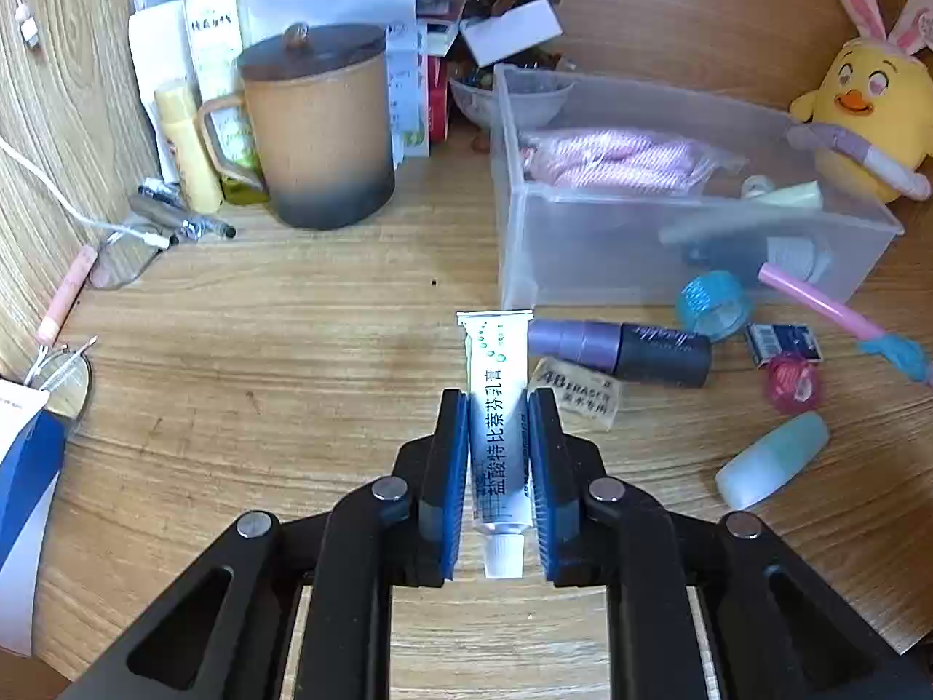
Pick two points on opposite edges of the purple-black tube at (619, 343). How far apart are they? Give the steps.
True size ~ 2.5 cm
Endpoints: (615, 377), (622, 323)
Size in pixels = sqrt((622 - 615)**2 + (377 - 323)**2) = 54 px
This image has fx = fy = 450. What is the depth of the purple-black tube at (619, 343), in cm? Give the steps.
Depth = focal length * true size / size in pixels = 450 * 2.5 / 54 = 20.8 cm
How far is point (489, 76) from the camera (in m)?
0.316
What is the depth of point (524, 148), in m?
0.195
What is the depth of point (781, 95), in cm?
40.4
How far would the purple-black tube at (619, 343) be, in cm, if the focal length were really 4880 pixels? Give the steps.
Depth = focal length * true size / size in pixels = 4880 * 2.5 / 54 = 225.9 cm
